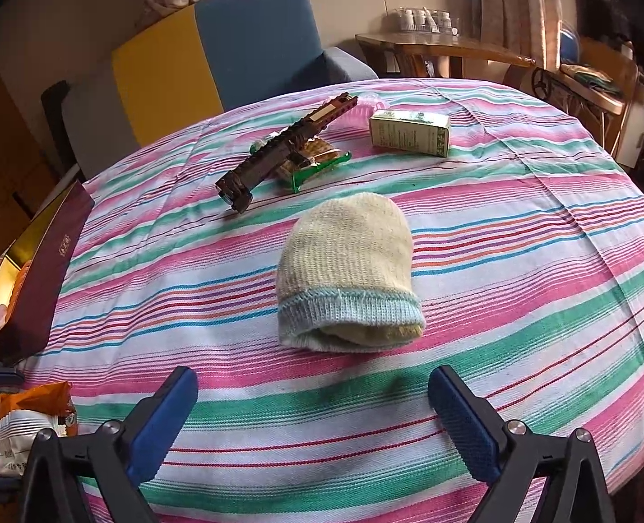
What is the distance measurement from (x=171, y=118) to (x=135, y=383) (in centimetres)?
101.7

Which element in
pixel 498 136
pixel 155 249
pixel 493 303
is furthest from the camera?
pixel 498 136

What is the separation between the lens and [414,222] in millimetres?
168

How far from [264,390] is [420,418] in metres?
0.07

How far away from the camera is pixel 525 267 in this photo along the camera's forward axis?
5.27 inches

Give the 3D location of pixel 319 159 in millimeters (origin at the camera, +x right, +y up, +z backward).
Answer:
(-2, 84, -217)

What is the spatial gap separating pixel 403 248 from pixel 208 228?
156mm

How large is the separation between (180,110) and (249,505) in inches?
42.82

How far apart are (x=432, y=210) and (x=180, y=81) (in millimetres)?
996

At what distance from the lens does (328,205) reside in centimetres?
12.7

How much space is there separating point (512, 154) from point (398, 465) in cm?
27.0

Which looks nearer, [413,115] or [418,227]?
[418,227]

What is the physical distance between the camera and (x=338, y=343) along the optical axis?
0.12 meters

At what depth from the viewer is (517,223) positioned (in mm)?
157

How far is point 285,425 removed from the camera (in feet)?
0.34

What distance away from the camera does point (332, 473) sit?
0.09 meters

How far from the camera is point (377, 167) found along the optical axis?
219 mm

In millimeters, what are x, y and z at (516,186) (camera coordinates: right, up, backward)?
(159, 65, -181)

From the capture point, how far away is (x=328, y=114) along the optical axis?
0.23m

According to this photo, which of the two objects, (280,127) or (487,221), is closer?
(487,221)

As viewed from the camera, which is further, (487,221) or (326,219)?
(487,221)

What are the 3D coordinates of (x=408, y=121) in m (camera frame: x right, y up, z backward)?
(0.074, 0.122, -0.211)

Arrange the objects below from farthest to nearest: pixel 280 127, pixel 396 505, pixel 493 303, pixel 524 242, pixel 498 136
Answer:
pixel 280 127 > pixel 498 136 > pixel 524 242 > pixel 493 303 > pixel 396 505
